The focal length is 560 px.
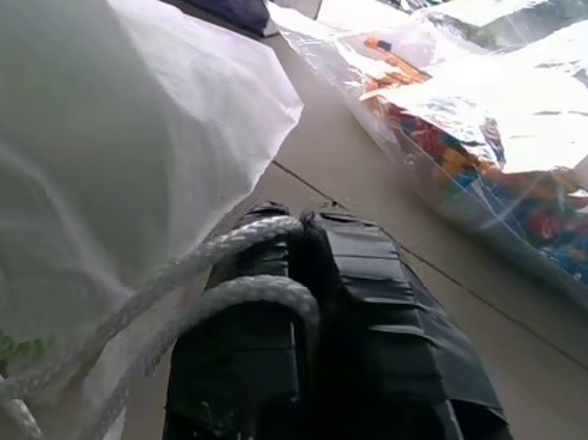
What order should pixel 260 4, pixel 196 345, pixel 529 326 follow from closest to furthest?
pixel 196 345, pixel 529 326, pixel 260 4

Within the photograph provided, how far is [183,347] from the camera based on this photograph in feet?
0.195

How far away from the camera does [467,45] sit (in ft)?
1.135

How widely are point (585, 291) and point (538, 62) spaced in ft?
0.437

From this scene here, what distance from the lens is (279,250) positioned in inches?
2.93

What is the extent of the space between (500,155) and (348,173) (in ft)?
0.236

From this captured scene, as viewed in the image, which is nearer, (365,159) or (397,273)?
(397,273)

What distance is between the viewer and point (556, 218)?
24.3cm

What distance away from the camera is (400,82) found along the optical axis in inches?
12.50

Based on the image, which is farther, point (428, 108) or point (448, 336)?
point (428, 108)

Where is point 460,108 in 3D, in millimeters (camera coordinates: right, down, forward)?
(82, -56, 282)

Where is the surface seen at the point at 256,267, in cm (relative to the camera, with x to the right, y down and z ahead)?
(-0.5, 0.6, 7.1)

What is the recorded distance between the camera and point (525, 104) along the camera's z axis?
0.918 ft

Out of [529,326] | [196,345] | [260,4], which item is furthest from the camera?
[260,4]

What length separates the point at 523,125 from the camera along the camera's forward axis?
267 millimetres

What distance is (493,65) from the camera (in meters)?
0.312

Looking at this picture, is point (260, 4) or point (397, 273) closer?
point (397, 273)

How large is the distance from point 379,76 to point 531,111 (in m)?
0.083

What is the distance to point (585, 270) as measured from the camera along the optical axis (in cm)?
24.2

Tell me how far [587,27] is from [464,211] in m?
0.154

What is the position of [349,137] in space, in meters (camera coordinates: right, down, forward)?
(0.031, -0.048, 0.321)

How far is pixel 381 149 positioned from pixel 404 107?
3.1cm
